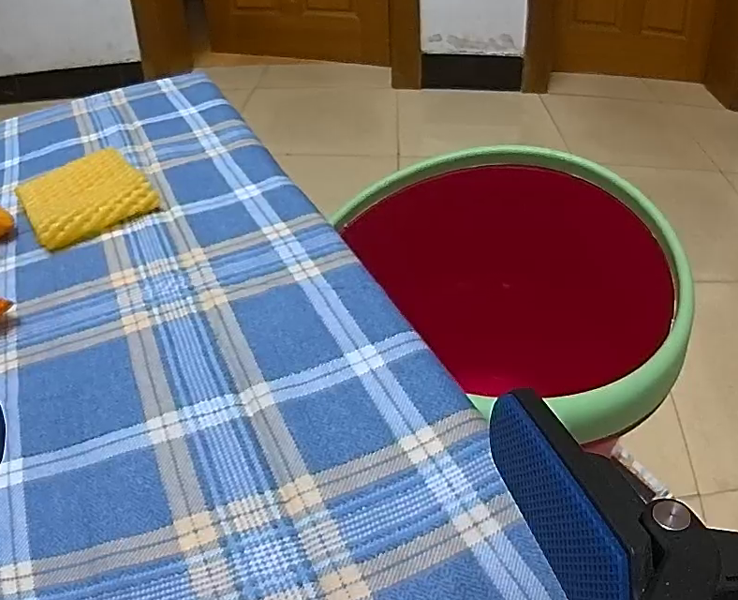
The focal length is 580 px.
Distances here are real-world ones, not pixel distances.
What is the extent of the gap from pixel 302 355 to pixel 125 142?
0.26 meters

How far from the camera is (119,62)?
1.83 metres

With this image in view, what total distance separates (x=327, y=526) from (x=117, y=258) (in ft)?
0.62

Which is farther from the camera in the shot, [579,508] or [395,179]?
[395,179]

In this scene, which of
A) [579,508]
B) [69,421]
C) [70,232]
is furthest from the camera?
[70,232]

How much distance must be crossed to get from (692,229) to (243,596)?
1.41 meters

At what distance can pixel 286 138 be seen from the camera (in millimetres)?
1600

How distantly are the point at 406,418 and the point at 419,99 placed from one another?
68.13 inches

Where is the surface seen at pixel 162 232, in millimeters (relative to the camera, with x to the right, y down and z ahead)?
(-115, -37, 308)

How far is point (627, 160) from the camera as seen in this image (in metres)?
1.50

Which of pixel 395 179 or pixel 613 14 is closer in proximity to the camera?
pixel 395 179

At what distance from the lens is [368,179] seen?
1.42m

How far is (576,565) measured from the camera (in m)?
0.08

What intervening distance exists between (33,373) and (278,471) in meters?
0.12

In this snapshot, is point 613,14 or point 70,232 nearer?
point 70,232

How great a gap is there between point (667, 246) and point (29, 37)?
223.0 cm

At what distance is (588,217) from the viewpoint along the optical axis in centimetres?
40.0

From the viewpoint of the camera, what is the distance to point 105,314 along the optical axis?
25.8 cm

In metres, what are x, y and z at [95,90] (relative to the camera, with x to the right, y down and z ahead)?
(-1.012, -0.778, 1.893)

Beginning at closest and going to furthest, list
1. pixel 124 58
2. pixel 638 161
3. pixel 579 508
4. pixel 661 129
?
pixel 579 508 → pixel 638 161 → pixel 661 129 → pixel 124 58

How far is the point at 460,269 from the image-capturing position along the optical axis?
471 millimetres

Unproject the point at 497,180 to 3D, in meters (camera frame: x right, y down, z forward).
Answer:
(0.098, -0.086, 0.421)

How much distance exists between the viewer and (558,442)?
3.83 inches
